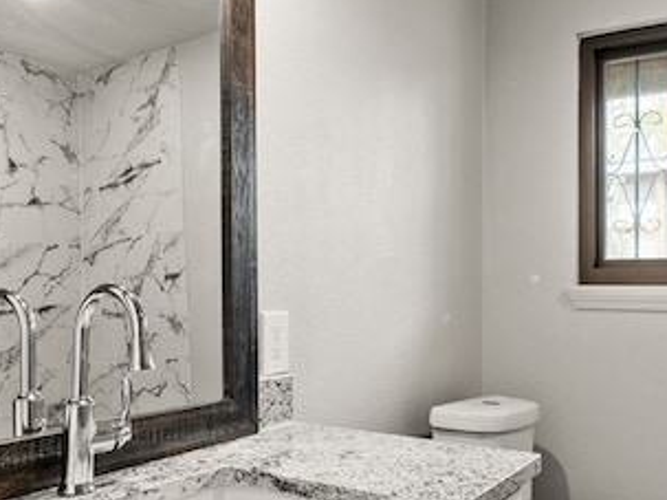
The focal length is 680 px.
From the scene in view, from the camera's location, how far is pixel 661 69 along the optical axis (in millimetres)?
2215

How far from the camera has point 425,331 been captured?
2.01m

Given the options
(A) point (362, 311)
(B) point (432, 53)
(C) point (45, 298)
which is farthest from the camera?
(B) point (432, 53)

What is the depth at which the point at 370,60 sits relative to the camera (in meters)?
1.82

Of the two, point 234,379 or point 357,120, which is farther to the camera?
point 357,120

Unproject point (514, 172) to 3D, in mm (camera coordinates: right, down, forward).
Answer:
(627, -262, 2349)

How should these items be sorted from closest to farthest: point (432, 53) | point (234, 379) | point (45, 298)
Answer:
point (45, 298)
point (234, 379)
point (432, 53)

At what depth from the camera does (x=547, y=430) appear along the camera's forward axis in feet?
7.22

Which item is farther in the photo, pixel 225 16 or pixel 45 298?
pixel 225 16

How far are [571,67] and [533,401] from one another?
1.12 m

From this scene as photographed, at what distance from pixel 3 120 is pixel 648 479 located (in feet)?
6.43

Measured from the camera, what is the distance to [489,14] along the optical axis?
246cm

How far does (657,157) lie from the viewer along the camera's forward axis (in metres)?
2.18

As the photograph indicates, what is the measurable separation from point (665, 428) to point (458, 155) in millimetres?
1075

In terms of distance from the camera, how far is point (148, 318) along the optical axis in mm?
1137

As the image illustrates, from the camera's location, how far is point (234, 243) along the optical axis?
4.30ft

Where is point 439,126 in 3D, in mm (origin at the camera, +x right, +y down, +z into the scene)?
(334, -379, 2146)

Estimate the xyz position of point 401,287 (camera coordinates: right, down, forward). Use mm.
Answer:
(194, 108, 1897)

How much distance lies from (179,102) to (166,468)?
0.62m

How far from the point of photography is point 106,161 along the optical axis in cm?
110

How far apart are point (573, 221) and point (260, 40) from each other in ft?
4.10

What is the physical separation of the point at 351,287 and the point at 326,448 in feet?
1.83

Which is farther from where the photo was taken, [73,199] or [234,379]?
[234,379]
